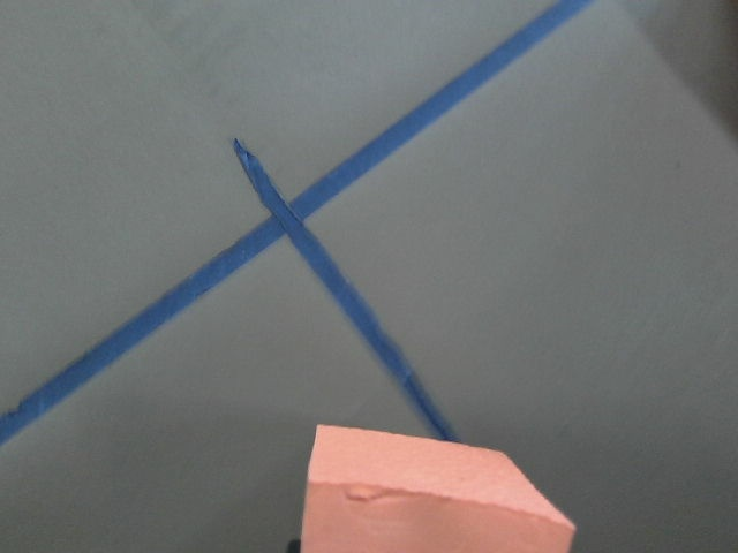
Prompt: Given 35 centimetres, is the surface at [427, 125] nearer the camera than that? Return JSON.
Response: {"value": true}

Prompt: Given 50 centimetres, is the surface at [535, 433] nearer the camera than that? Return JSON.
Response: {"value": true}

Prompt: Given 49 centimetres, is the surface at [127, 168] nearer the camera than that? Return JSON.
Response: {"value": true}

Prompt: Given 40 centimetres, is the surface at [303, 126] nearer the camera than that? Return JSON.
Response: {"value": true}

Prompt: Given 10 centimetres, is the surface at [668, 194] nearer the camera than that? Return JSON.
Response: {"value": false}

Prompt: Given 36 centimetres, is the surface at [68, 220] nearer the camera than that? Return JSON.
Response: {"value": true}

